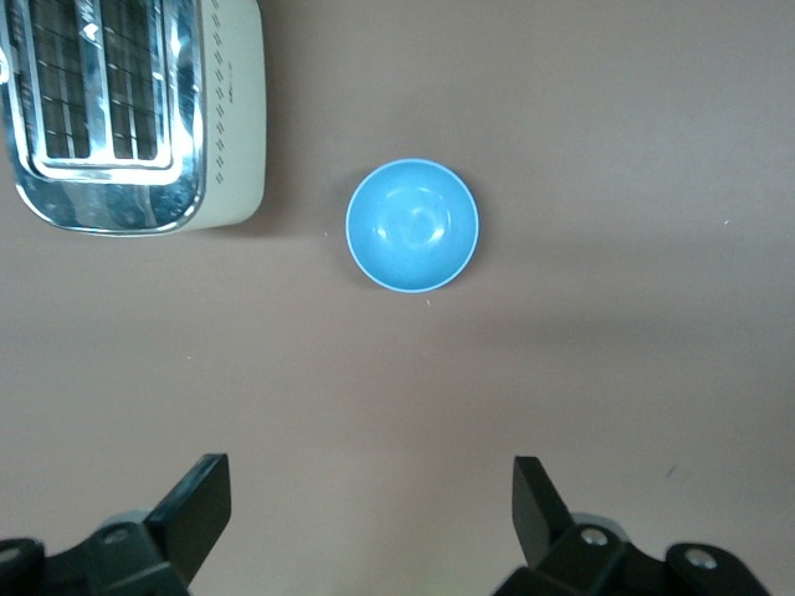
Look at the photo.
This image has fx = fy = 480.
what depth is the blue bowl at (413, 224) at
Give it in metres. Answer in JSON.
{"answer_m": 0.540}
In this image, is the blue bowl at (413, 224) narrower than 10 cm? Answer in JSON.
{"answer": false}
